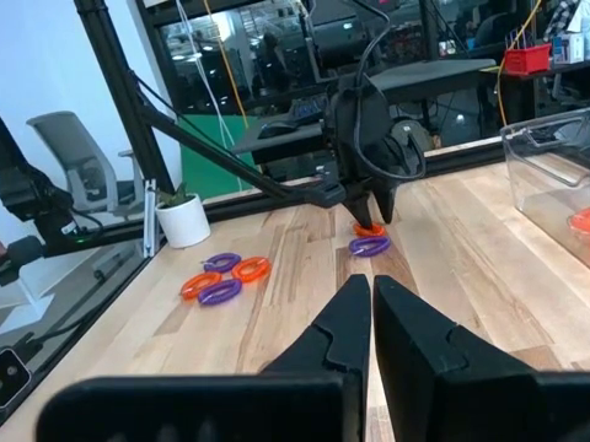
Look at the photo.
Which has the larger distance to the camera, pixel [196, 235] or pixel [564, 76]? The farther one is pixel [564, 76].
Could you check if pixel [344, 310] is closer to the camera than 0.06 m? No
distance from camera to pixel [231, 274]? (Unit: metres) Roughly 0.550 m from the viewpoint.
Any idea how far pixel [107, 200] is from pixel [112, 82]? (Unit: metres) It's about 2.017 m.
Which has the lower depth value, pixel [520, 384] or pixel [112, 82]? Pixel [520, 384] is closest.
